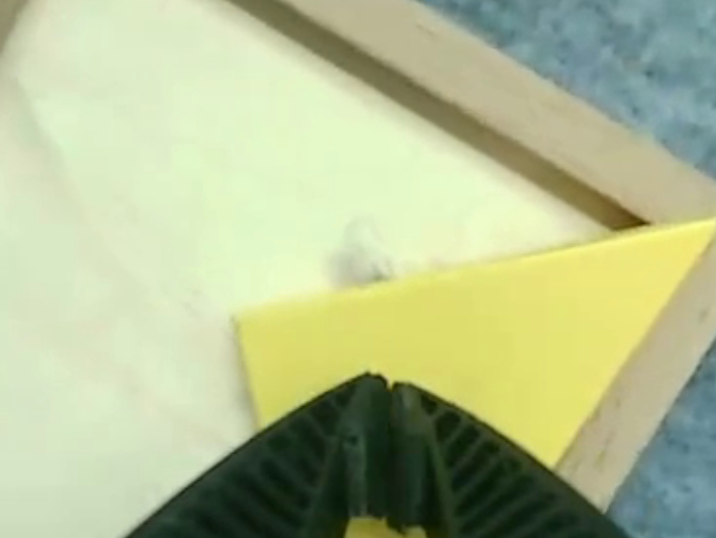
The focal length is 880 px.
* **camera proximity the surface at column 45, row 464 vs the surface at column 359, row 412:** The surface at column 359, row 412
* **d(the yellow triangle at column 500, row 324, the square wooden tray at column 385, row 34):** 4.3 cm
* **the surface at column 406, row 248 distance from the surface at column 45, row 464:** 6.5 cm
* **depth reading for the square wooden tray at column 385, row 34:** 12.0 cm
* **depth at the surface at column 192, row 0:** 12.9 cm
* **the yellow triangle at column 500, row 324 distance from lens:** 12.1 cm
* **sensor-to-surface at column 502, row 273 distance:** 12.1 cm
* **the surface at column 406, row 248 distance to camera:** 12.9 cm
